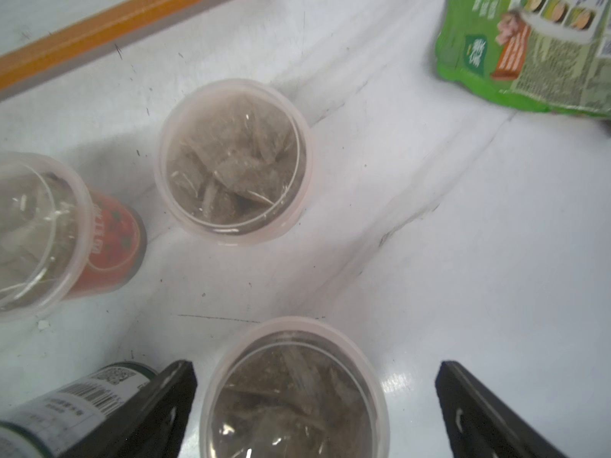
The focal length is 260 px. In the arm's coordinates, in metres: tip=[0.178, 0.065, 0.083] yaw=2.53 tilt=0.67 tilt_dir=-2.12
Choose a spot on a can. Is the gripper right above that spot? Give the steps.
Can: pixel (57, 408)
Spot straight below the gripper: (323, 338)
Gap right in the image ≈ -0.117 m
Gap up in the image ≈ -0.021 m
Image right, in the arm's axes = (cos(yaw), sin(yaw)) = (cos(2.53), sin(2.53)) = (-0.819, 0.574)
Image up, in the arm's axes = (-sin(yaw), cos(yaw)) = (-0.574, -0.819)
Move = gap right × image right + gap up × image up = -0.117 × (-0.819, 0.574) + (-0.021) × (-0.574, -0.819) = (0.108, -0.050) m
Target = tip + move = (0.178, 0.065) + (0.108, -0.050) = (0.286, 0.015) m
Distance to move = √(0.108² + (-0.050)²) = 0.119 m
Lined up (within 0.02 m)? 0.119 ≥ 0.02, so no
